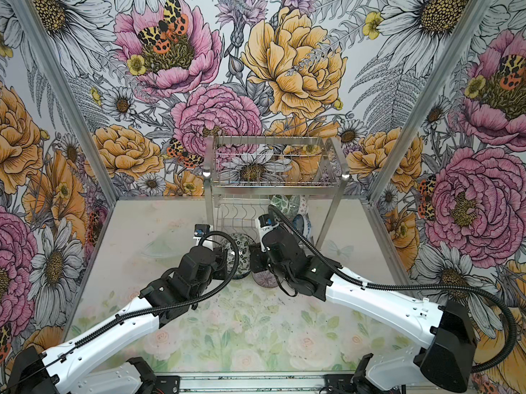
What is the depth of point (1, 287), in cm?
65.9
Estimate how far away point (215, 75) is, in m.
0.870
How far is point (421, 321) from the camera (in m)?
0.437
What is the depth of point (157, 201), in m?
1.226
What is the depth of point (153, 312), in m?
0.508
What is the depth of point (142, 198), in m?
1.254
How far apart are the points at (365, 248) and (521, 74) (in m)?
0.645
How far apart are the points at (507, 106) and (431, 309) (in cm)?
59.7
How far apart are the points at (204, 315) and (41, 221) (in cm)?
56.8
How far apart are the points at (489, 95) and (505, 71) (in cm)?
5.8
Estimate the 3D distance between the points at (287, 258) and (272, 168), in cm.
64.0
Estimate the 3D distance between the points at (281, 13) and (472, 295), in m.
0.958
